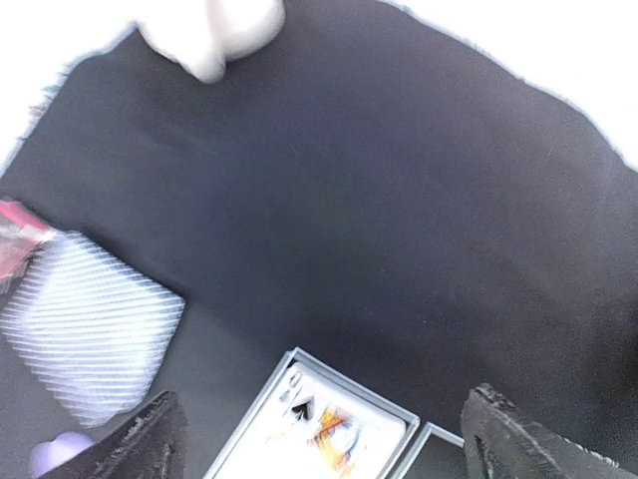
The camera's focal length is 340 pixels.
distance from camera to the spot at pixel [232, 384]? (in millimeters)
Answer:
144
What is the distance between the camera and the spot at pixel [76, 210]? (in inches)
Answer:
6.4
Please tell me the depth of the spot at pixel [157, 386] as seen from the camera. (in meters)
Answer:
0.141
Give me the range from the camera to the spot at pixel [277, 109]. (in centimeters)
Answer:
18.5
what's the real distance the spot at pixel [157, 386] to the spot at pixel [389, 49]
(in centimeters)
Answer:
24.4
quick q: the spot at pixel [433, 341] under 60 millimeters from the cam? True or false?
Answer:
False.
